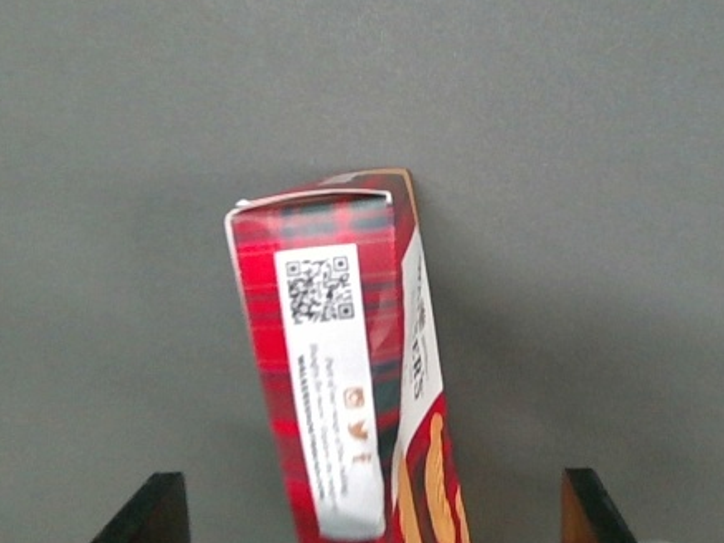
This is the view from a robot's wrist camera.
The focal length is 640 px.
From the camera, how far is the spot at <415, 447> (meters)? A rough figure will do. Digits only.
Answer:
0.23
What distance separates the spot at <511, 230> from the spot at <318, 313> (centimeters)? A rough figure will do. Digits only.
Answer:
12
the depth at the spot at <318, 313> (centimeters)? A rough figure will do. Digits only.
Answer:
15
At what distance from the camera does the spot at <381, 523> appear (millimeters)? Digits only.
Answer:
167
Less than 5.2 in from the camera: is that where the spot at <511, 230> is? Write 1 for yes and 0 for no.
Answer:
0
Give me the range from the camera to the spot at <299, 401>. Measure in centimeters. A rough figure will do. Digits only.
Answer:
16
